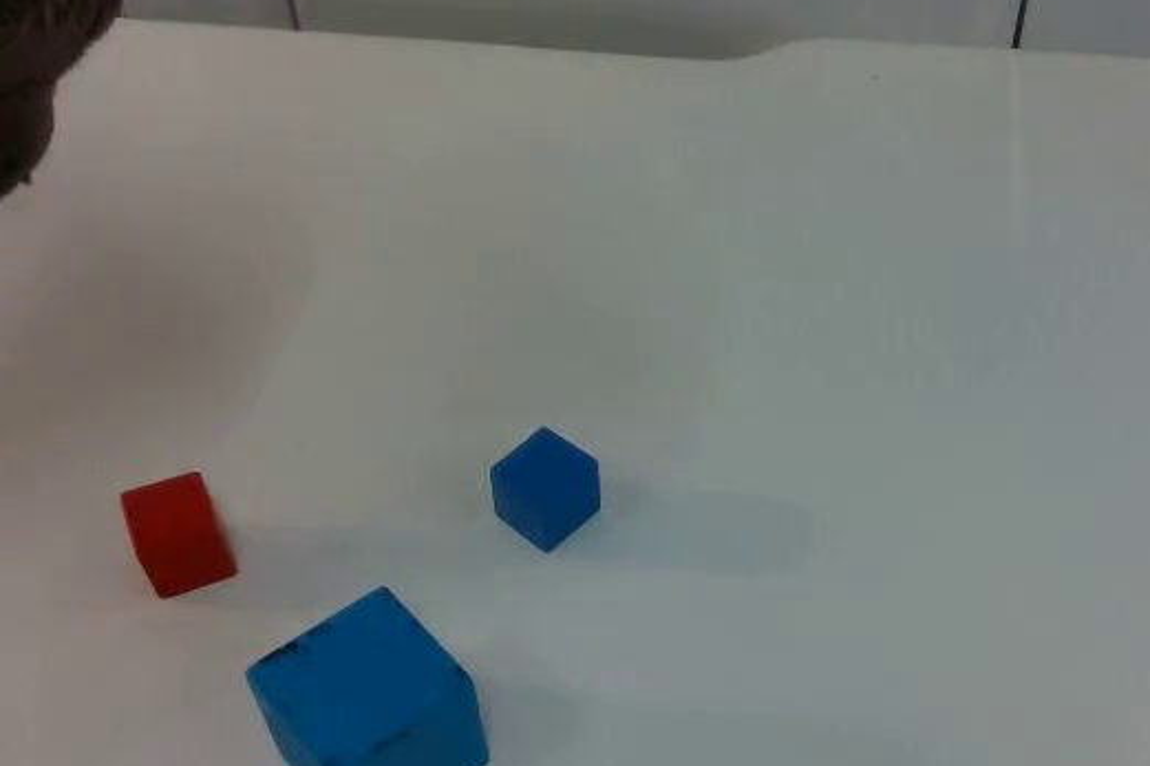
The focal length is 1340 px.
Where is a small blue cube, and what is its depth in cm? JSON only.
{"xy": [546, 477], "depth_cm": 48.4}
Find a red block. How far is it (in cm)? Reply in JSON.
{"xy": [173, 526], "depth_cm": 46.6}
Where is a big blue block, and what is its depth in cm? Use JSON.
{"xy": [369, 709], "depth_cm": 39.5}
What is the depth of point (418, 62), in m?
0.71
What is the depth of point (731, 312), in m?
0.59
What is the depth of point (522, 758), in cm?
44.1
